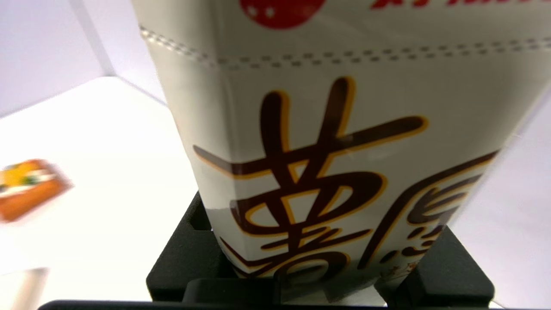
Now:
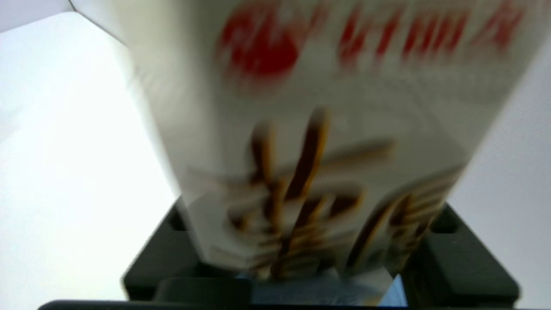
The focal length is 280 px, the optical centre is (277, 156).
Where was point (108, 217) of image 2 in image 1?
[170, 217]
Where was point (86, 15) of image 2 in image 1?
[124, 78]
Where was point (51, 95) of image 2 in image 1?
[110, 140]
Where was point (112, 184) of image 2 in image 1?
[168, 198]
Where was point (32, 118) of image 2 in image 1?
[101, 157]
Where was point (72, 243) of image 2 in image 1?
[149, 233]
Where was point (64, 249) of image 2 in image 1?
[145, 237]
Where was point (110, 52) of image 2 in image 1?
[146, 107]
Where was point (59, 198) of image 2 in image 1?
[134, 208]
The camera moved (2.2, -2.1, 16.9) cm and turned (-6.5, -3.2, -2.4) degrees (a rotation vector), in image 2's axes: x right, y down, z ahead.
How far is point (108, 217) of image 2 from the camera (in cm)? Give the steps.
Same point in image 1: (170, 217)
Lens distortion: small
Corrected for the turn = (170, 217) rotated by (6.5, 3.2, 2.4) degrees = (187, 180)
Parallax in x = 187 - 108 = 79 px
Pixels from centre = 187 - 277 = -90 px
Depth = (focal length * move right - pixels from centre * move ahead) / parallax = (280 * 2.2 - (-90) * 16.9) / 79 = (616 - (-1521)) / 79 = 2137 / 79 = 27.1 cm
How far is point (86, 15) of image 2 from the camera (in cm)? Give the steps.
Same point in image 1: (124, 78)
Lens distortion: small
Corrected for the turn = (124, 78) rotated by (6.5, 3.2, 2.4) degrees = (142, 39)
Parallax in x = 142 - 86 = 56 px
Pixels from centre = 142 - 277 = -135 px
Depth = (focal length * move right - pixels from centre * move ahead) / parallax = (280 * 2.2 - (-135) * 16.9) / 56 = (616 - (-2281.5)) / 56 = 2897.5 / 56 = 51.7 cm
